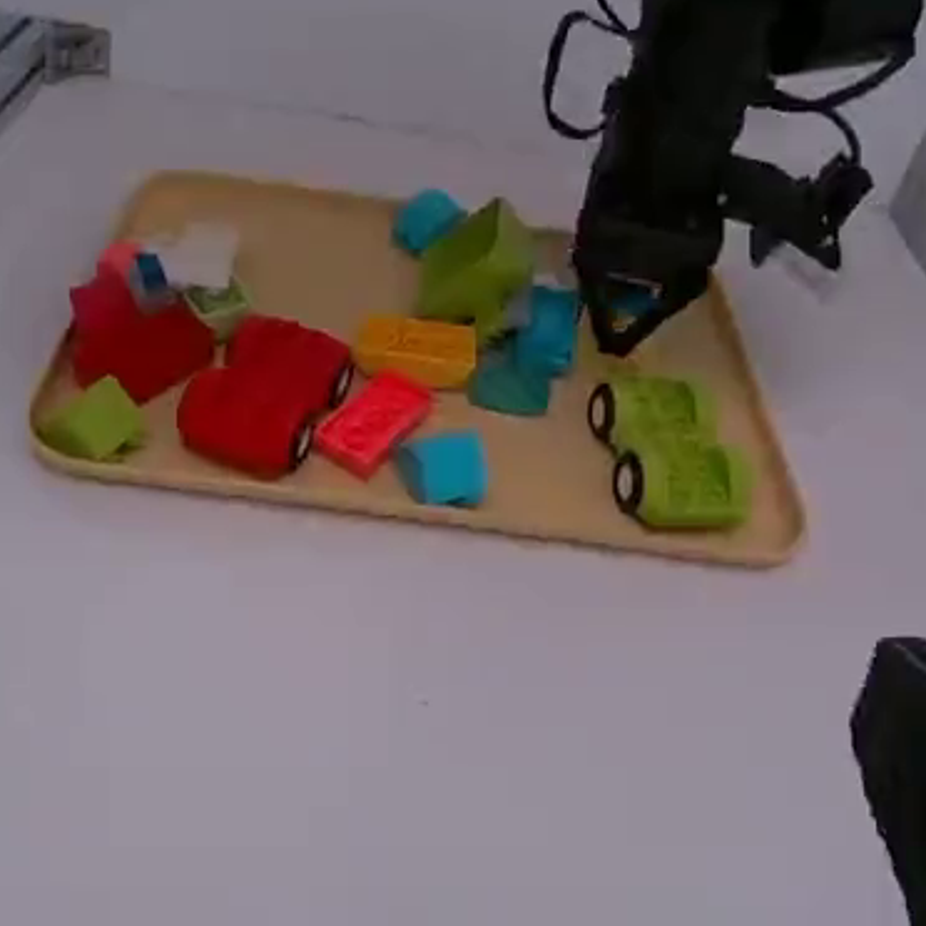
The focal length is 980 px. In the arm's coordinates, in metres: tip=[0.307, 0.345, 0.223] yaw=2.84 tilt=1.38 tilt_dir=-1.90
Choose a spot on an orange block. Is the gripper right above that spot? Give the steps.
Orange block: at (414, 349)
Where the gripper would land: below the picture
Offset right in the picture ≈ 0.044 m
Offset up in the picture ≈ 0.351 m
Picture right, in the arm's axes = (cos(yaw), sin(yaw)) = (cos(2.84), sin(2.84)) = (-0.955, 0.297)
Picture up, in the arm's axes = (-sin(yaw), cos(yaw)) = (-0.297, -0.955)
Move = offset right × picture right + offset up × picture up = 0.044 × (-0.955, 0.297) + 0.351 × (-0.297, -0.955) = (-0.146, -0.322) m
New position = tip + move = (0.307, 0.345) + (-0.146, -0.322) = (0.161, 0.023) m
Length of the move = √((-0.146)² + (-0.322)²) = 0.354 m
Lined up (within 0.02 m)? 0.354 ≥ 0.02, so no
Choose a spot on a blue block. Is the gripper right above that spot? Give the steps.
Blue block: at (446, 464)
Where the gripper would land: below the picture
Offset right in the picture ≈ 0.058 m
Offset up in the picture ≈ 0.271 m
Picture right, in the arm's axes = (cos(yaw), sin(yaw)) = (cos(2.84), sin(2.84)) = (-0.955, 0.297)
Picture up, in the arm's axes = (-sin(yaw), cos(yaw)) = (-0.297, -0.955)
Move = offset right × picture right + offset up × picture up = 0.058 × (-0.955, 0.297) + 0.271 × (-0.297, -0.955) = (-0.136, -0.242) m
New position = tip + move = (0.307, 0.345) + (-0.136, -0.242) = (0.171, 0.103) m
Length of the move = √((-0.136)² + (-0.242)²) = 0.278 m
Lined up (within 0.02 m)? 0.278 ≥ 0.02, so no
